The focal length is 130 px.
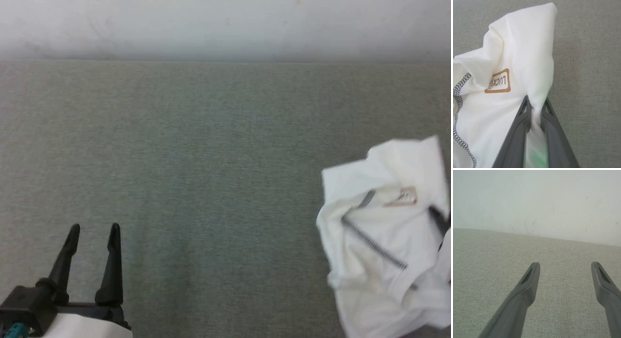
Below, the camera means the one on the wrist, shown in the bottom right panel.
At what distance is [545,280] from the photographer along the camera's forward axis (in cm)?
25.7

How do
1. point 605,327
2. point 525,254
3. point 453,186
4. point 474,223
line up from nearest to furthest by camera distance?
point 605,327
point 525,254
point 453,186
point 474,223

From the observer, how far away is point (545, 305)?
0.215 meters

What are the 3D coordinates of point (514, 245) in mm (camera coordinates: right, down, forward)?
(-58, -24, 375)

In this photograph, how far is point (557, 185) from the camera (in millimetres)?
454

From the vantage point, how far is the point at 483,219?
0.598 meters

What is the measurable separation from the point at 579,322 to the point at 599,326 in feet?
0.098

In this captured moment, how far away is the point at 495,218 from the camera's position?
0.586 m

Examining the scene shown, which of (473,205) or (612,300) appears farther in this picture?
(473,205)

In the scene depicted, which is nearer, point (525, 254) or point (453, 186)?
point (525, 254)

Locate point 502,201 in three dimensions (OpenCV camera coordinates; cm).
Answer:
(-13.1, -20.2, 53.4)

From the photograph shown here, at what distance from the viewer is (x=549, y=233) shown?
58.2 cm

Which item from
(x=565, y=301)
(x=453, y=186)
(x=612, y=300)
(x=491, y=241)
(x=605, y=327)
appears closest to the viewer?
(x=612, y=300)

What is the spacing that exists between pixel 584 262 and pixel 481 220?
1.582 ft

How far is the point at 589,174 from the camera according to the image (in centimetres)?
40.8

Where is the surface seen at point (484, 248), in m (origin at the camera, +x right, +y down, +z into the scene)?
(-0.124, -0.015, 0.359)

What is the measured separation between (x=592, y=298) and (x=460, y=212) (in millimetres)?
603

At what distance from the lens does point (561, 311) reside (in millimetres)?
204

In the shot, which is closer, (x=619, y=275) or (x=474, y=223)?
(x=619, y=275)

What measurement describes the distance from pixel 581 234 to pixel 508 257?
1.167ft

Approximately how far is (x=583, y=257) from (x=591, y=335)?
18.0 centimetres

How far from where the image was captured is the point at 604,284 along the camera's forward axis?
0.225ft
